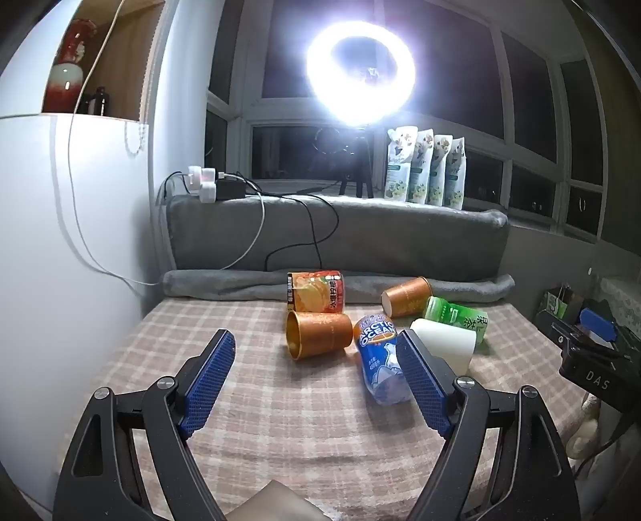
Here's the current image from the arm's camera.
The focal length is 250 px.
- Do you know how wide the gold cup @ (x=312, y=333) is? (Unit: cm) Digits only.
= 5.6
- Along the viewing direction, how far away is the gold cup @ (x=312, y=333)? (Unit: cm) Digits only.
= 31.0
